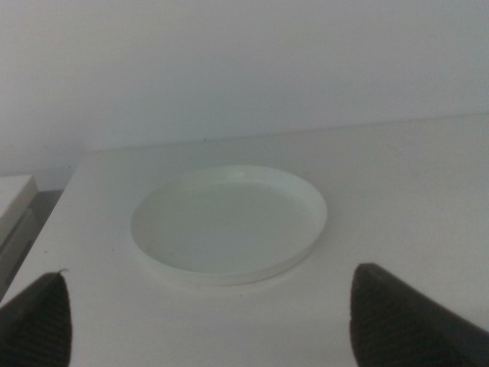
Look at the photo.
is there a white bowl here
yes
